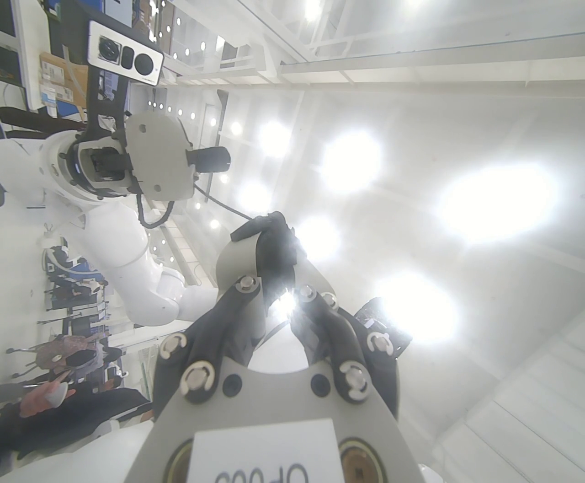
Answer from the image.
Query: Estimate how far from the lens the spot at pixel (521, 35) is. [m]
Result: The depth is 2.8 m.
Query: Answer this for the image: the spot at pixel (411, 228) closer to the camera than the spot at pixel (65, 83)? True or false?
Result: False.
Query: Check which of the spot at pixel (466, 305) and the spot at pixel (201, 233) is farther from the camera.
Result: The spot at pixel (201, 233) is the farther one.
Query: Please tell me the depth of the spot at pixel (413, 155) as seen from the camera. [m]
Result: The spot at pixel (413, 155) sits about 3.8 m away.
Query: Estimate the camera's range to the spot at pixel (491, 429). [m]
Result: About 3.6 m from the camera.
